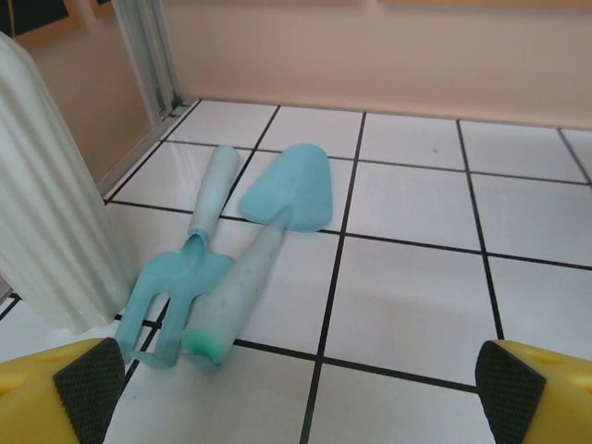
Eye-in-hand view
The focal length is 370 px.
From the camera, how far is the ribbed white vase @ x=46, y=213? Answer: 6.3 inches
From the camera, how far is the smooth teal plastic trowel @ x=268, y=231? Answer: 10.1 inches
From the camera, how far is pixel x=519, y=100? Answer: 15.8 inches
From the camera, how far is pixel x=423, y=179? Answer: 12.6 inches
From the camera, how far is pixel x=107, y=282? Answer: 8.2 inches
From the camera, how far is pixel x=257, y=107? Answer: 16.9 inches
